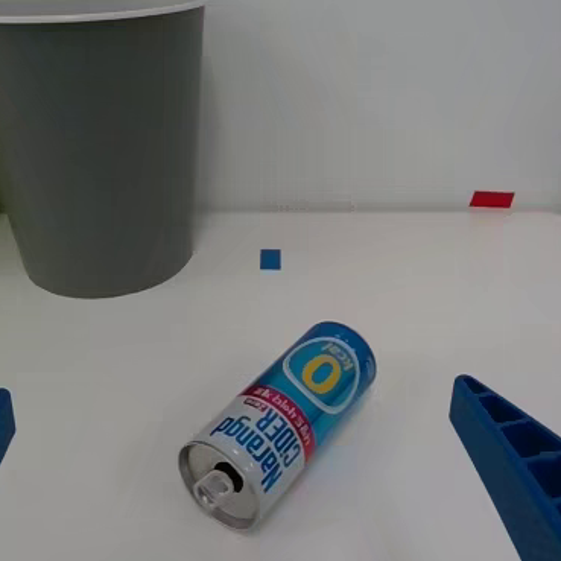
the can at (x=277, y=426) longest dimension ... 14 cm.
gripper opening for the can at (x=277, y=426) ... 5 cm.
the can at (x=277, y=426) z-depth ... 31 cm.
